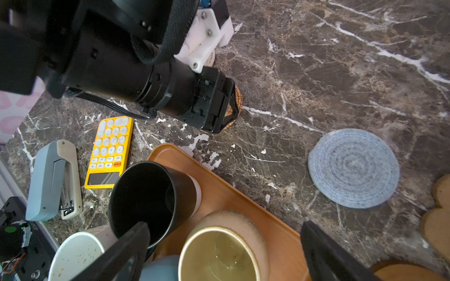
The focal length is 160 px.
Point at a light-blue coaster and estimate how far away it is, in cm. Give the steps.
Location: (354, 168)
Opposite edges: (331, 199), (378, 137)
Apparent size = √((378 - 331)² + (199 - 137)²) = 78 px
Actual size ≈ 10.7 cm
Depth = focal length × actual size / apparent size = 160 × 10.7 / 78 = 21.9 cm
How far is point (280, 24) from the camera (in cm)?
30.9
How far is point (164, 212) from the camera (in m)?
0.258
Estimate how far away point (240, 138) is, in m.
0.276
